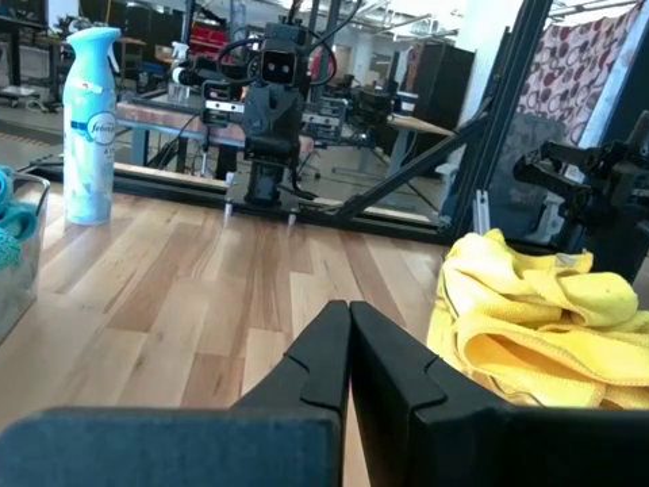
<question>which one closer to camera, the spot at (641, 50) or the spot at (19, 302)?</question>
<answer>the spot at (19, 302)</answer>
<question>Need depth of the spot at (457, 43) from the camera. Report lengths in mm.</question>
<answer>about 4229 mm</answer>
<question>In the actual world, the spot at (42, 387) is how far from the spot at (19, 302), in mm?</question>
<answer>about 95 mm</answer>
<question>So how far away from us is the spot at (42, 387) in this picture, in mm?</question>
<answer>about 302 mm</answer>
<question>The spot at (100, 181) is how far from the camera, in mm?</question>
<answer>about 561 mm</answer>
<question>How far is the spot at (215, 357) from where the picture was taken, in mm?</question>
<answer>about 373 mm</answer>
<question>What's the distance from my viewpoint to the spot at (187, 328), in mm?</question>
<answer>about 404 mm</answer>
